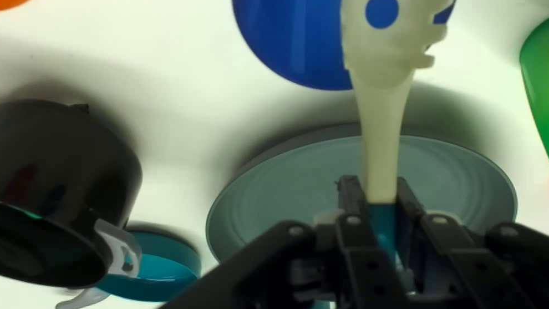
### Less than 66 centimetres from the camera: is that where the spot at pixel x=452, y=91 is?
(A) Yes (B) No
A

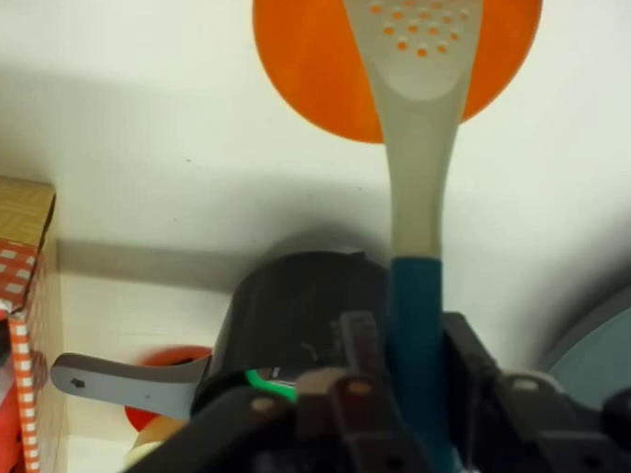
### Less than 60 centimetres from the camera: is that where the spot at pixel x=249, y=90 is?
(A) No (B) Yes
B

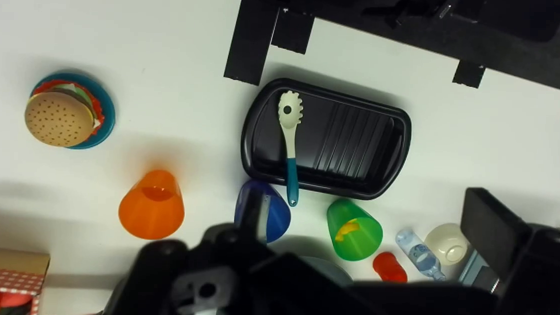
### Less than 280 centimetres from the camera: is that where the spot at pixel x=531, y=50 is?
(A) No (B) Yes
B

